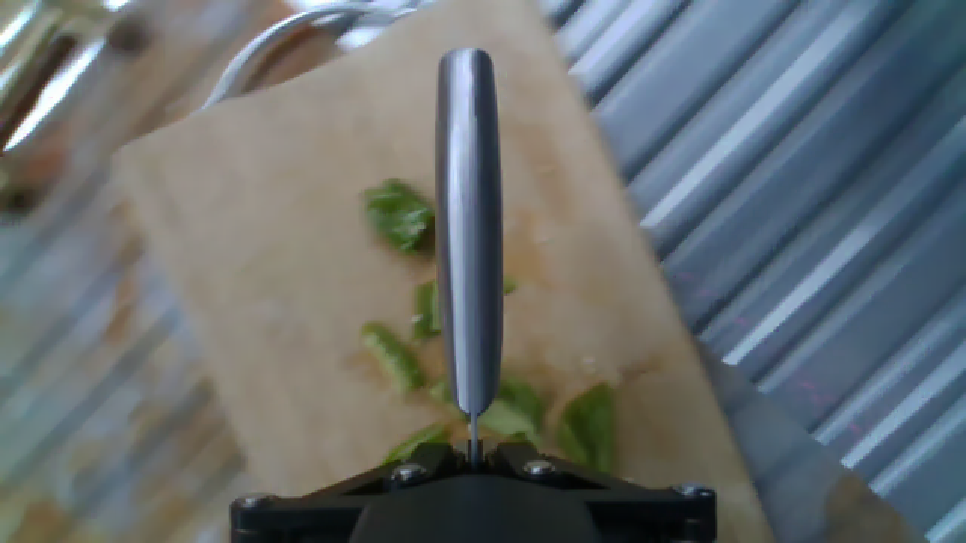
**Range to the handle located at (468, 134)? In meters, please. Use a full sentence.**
From where the picture was taken, the handle located at (468, 134) is about 0.153 meters away.

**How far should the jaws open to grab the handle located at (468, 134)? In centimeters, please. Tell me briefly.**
In reality, the handle located at (468, 134) is 1.5 centimeters wide.

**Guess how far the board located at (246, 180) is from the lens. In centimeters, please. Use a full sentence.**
The board located at (246, 180) is at a depth of 34.6 centimeters.

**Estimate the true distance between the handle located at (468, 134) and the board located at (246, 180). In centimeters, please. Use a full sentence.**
The vector from the handle located at (468, 134) to the board located at (246, 180) has a length of 22.7 centimeters.

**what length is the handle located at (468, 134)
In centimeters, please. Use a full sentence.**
The estimated length of the handle located at (468, 134) is 8.4 centimeters.

